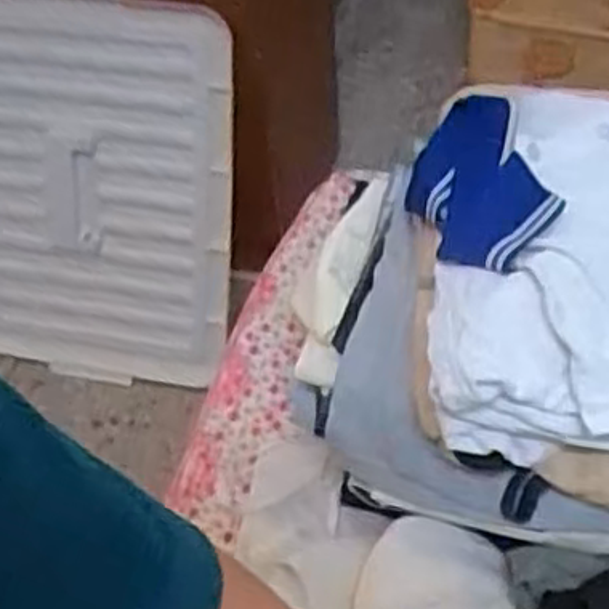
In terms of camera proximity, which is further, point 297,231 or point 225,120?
point 225,120

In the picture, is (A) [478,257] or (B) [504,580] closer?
(A) [478,257]

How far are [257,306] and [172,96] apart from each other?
59.4 centimetres

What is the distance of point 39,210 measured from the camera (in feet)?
5.180

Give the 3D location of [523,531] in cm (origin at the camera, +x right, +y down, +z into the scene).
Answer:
(14.8, 15.3, 67.6)

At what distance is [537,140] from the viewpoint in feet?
2.130

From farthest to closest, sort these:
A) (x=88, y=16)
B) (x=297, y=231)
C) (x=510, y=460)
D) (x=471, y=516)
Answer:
(x=88, y=16) → (x=297, y=231) → (x=471, y=516) → (x=510, y=460)

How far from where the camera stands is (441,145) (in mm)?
700

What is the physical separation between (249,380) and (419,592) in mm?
288

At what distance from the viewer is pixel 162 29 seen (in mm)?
1397

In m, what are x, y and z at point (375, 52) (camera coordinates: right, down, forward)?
(0.171, -0.606, 2.370)

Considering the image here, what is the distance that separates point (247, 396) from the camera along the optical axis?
2.940 feet

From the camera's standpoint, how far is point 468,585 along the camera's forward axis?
696mm

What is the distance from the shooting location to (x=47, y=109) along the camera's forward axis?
4.875 ft

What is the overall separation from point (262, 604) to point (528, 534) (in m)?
0.354

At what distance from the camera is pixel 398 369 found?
2.232 feet

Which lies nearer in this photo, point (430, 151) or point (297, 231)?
point (430, 151)

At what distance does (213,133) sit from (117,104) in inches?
5.69

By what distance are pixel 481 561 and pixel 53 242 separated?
3.466ft

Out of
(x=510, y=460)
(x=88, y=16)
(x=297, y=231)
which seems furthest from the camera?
(x=88, y=16)

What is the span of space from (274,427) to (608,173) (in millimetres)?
377

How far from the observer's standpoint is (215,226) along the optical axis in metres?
1.539

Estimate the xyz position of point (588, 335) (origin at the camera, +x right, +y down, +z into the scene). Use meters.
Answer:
(0.165, 0.018, 0.575)
